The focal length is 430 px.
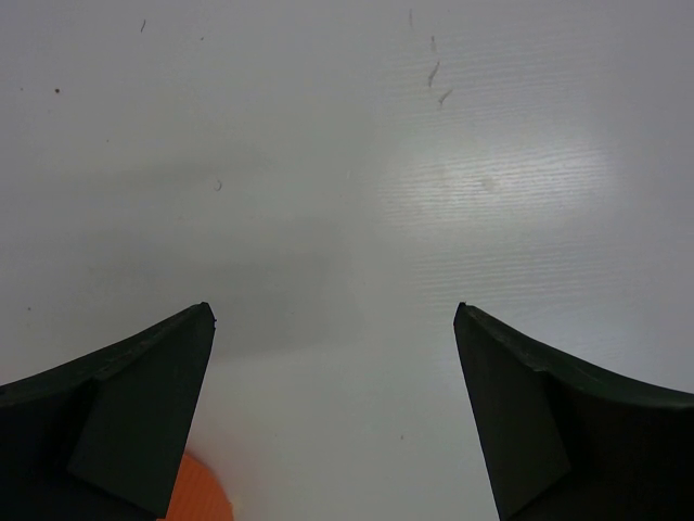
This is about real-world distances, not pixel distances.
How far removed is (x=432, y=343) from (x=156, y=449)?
0.246m

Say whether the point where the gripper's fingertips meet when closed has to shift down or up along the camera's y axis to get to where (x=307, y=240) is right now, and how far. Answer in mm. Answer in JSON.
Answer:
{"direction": "up", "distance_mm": 33}

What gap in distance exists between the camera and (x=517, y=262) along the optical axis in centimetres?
31.9

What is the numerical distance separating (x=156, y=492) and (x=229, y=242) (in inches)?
8.52

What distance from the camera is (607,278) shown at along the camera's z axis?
1.064ft

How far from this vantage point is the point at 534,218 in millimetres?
315

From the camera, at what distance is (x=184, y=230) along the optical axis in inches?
11.96

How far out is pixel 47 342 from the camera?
0.311m

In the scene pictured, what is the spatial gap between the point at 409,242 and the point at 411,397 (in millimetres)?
122

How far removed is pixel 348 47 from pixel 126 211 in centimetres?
19.3

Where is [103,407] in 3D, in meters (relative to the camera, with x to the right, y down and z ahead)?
(-0.050, 0.029, 0.084)

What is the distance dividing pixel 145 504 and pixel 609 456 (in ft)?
0.329

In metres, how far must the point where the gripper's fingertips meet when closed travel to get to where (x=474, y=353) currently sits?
0.050

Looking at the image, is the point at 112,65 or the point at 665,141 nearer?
the point at 112,65

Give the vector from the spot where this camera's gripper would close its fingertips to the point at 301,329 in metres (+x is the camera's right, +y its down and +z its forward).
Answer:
(-0.030, 0.033, 0.170)

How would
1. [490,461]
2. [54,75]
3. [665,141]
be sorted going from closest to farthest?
1. [490,461]
2. [54,75]
3. [665,141]

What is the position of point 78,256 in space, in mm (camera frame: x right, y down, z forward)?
(-196, -3, 303)

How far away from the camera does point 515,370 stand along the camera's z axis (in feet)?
0.314

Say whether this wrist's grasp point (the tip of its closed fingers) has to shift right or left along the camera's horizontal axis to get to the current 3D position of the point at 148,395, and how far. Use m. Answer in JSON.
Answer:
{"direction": "left", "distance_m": 0.043}

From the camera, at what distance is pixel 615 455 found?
0.060 m

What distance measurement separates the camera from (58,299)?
1.007ft

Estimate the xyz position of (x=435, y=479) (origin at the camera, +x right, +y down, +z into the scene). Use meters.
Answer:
(0.068, 0.177, 0.343)

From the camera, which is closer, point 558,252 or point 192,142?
point 192,142

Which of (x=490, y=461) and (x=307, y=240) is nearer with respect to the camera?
(x=490, y=461)

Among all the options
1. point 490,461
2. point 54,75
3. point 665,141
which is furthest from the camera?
point 665,141

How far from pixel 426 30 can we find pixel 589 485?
296 mm

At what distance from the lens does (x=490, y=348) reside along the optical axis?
113mm
